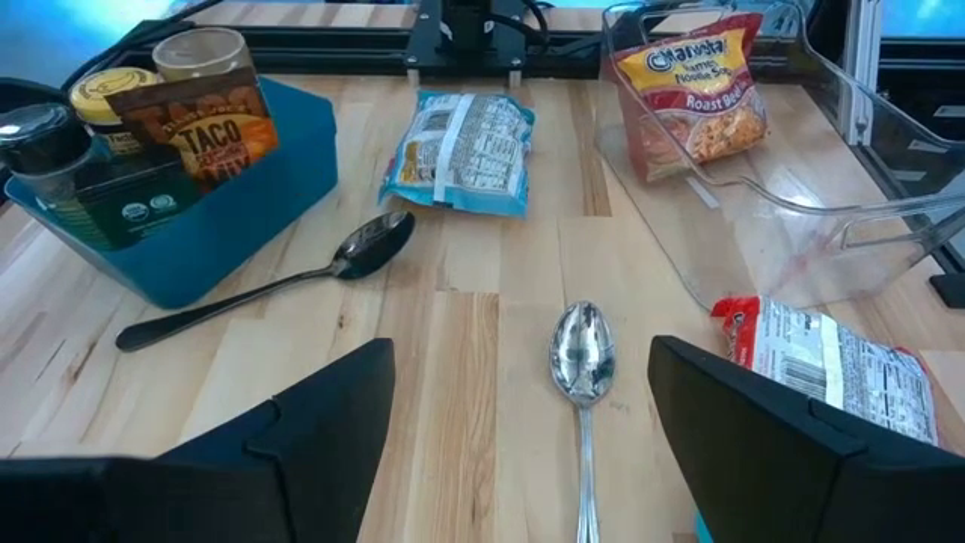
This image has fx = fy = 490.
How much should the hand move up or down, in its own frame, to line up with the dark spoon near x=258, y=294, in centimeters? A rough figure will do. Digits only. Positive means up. -7
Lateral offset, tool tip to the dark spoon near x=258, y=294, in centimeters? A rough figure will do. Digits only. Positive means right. -17
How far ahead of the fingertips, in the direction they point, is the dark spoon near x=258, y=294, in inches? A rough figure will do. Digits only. 8
